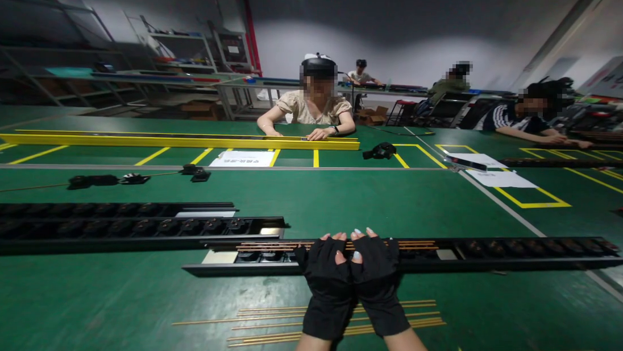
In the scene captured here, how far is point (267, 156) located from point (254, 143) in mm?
117

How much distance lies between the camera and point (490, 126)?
4.160 ft

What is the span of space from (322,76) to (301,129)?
443 mm

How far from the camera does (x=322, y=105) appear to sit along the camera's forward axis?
3.457 feet

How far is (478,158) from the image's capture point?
77.4 centimetres

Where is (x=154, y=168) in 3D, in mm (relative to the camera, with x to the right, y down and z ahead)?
(-530, -37, 680)

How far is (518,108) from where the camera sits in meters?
1.113

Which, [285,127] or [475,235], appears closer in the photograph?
[475,235]

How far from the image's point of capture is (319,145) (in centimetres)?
80.5

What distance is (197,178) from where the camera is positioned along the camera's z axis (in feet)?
2.181

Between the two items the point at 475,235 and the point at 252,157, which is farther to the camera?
the point at 252,157

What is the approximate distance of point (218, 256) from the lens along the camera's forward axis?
1.379 feet

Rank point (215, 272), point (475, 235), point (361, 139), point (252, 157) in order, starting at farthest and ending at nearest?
1. point (361, 139)
2. point (252, 157)
3. point (475, 235)
4. point (215, 272)

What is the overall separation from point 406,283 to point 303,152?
1.467 m

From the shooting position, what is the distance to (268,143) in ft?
2.690

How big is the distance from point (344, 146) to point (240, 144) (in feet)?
1.526

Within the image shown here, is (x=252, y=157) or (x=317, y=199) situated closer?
(x=317, y=199)

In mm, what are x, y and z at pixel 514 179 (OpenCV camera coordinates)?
(842, 23, 638)

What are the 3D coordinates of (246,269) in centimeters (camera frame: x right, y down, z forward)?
(-11.6, 23.0, 36.6)

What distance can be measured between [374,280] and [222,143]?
0.820 m

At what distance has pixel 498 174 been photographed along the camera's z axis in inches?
26.05

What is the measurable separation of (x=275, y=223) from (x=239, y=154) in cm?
47.5

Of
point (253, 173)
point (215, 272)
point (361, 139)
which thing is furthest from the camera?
point (361, 139)
